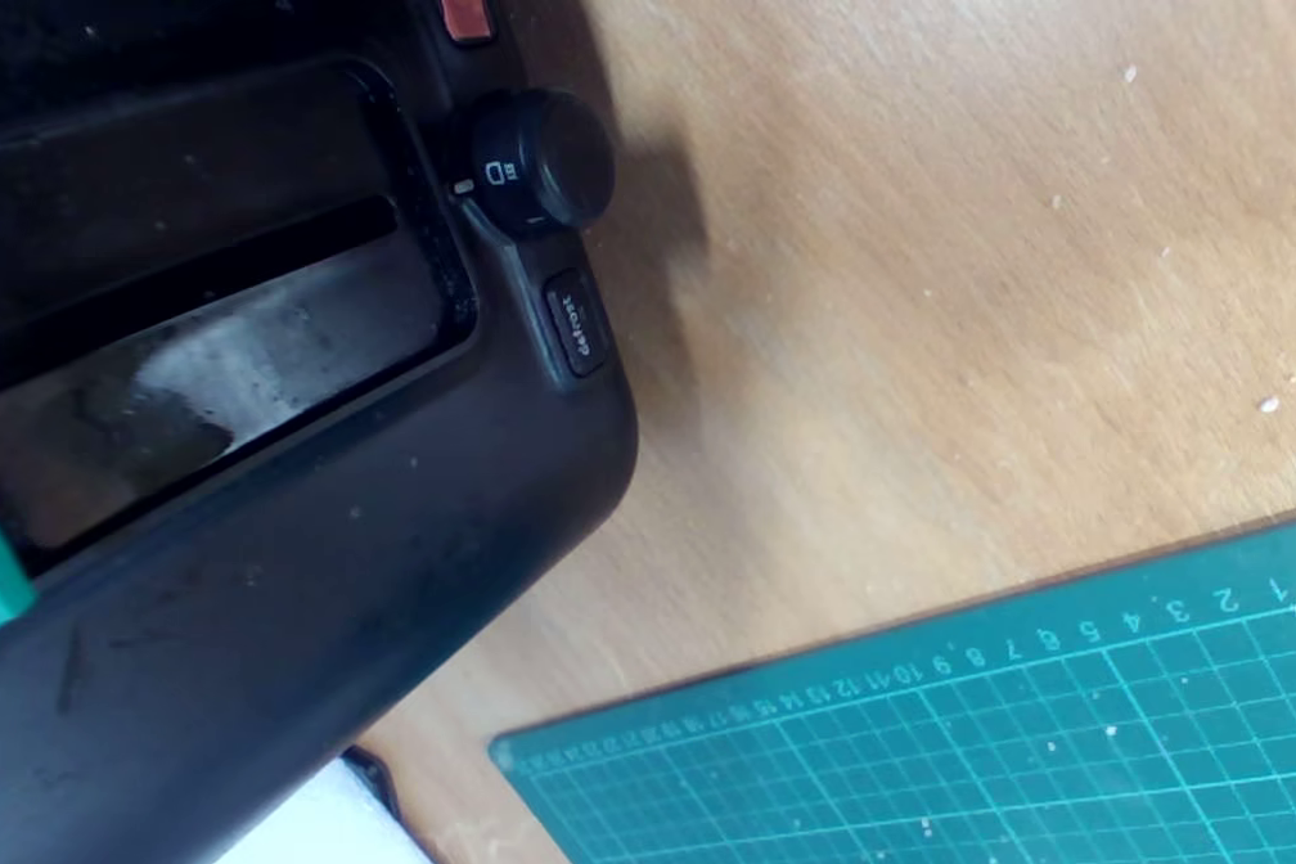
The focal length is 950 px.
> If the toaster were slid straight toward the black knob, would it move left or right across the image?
right
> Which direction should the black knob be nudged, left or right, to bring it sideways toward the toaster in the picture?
left
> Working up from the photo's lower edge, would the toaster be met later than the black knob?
no
